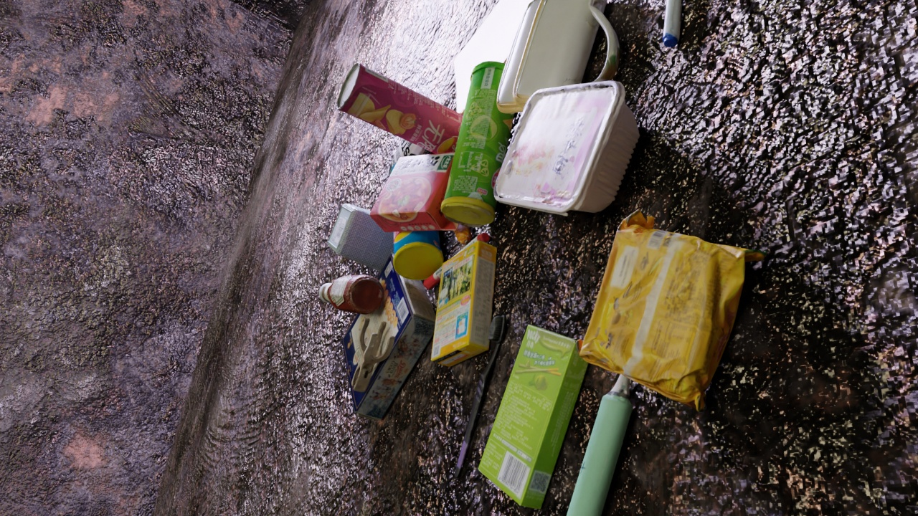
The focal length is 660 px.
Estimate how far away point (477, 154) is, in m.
0.836
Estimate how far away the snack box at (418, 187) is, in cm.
91.9
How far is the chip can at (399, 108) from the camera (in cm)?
92.5
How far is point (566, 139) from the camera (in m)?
0.663
